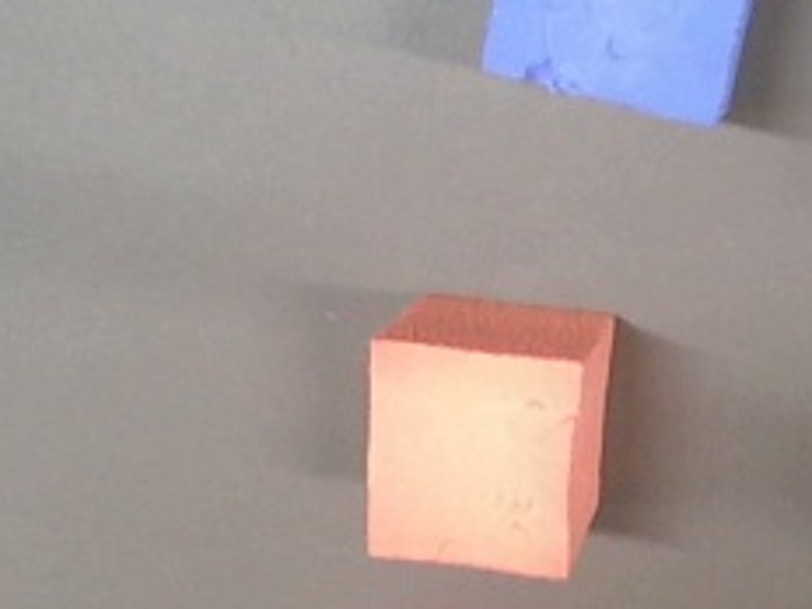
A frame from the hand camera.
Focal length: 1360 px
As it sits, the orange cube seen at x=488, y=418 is 6 centimetres tall.
